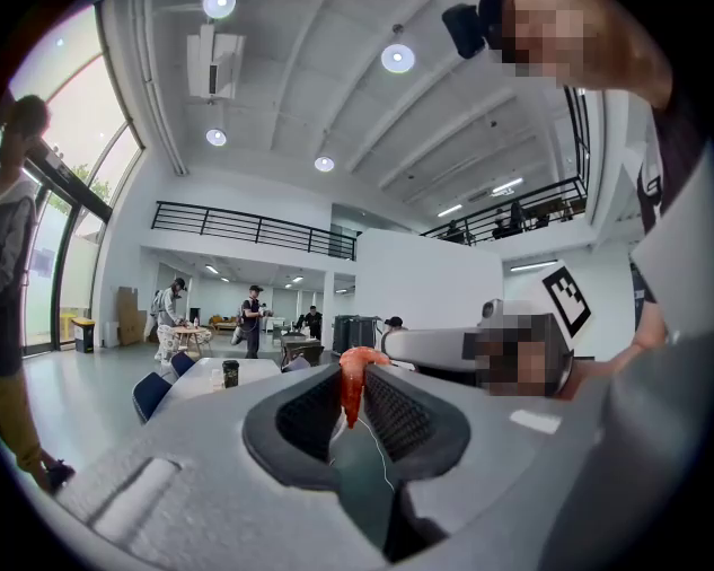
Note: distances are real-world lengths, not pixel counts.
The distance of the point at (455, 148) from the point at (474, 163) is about 2.7 ft.
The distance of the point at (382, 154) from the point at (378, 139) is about 2.5 ft.
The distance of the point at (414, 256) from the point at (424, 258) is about 0.9 ft.
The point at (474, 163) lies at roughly 13.8 ft from the camera.
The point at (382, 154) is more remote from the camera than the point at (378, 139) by 2.4 ft.
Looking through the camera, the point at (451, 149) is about 13.8 ft away.
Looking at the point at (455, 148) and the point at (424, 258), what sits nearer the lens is the point at (424, 258).
